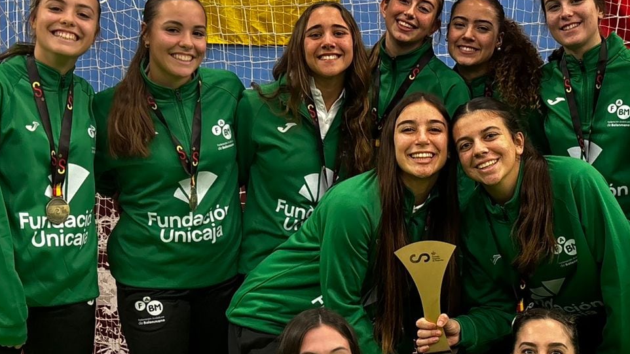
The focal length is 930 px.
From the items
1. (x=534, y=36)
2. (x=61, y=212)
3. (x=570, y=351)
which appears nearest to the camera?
(x=570, y=351)

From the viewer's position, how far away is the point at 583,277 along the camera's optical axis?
2474 millimetres

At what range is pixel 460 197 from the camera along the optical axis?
2.58m

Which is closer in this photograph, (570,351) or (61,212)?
(570,351)

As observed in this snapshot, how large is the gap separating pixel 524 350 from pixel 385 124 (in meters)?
0.74

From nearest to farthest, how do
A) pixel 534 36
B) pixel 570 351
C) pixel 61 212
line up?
pixel 570 351
pixel 61 212
pixel 534 36

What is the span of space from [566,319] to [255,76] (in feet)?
10.2

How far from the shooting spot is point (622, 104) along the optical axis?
276 cm

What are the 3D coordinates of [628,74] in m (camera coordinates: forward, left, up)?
(2.80, -0.97, 0.32)

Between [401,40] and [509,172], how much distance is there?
0.79 metres

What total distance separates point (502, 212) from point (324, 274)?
51 centimetres

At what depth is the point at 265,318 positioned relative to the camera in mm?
2624

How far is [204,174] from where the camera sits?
292 centimetres

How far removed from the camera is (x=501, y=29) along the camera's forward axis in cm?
299

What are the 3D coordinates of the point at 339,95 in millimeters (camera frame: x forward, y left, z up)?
(2981, -82, 261)

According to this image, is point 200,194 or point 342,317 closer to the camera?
point 342,317

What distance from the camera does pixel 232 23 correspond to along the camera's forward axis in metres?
5.04

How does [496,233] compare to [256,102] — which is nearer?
[496,233]

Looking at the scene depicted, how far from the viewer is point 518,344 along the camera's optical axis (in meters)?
2.37

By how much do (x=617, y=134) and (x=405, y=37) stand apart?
75cm

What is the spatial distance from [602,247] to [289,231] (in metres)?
0.99

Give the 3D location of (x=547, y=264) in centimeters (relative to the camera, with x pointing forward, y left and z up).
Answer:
(247, -63, -24)

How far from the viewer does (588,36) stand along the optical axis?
2.82 meters
